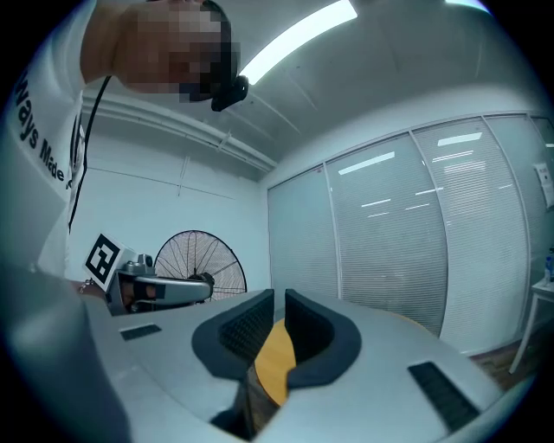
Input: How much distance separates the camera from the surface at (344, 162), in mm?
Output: 1448 mm.
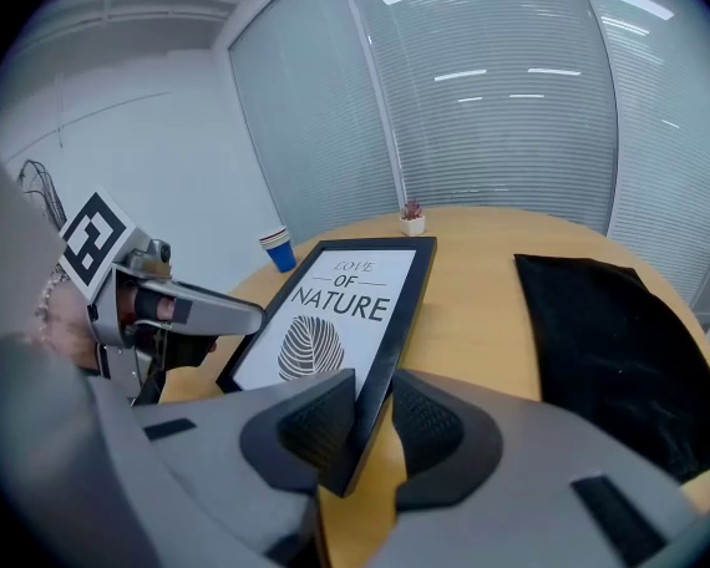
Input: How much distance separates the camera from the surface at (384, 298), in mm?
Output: 145 mm.
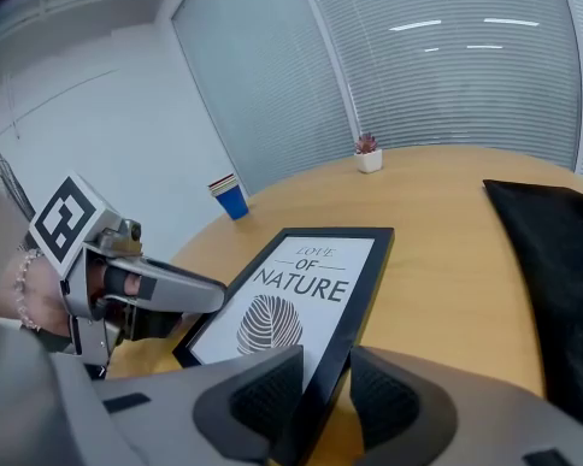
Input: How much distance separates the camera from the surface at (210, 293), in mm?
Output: 153 mm.
